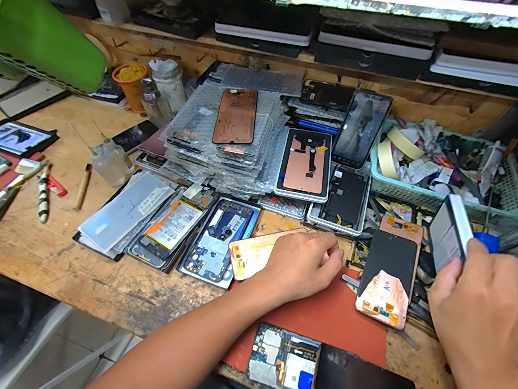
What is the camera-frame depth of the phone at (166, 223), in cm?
44.8
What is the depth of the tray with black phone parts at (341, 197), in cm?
47.3
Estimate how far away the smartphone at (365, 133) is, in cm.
48.1
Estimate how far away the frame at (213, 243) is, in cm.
44.9
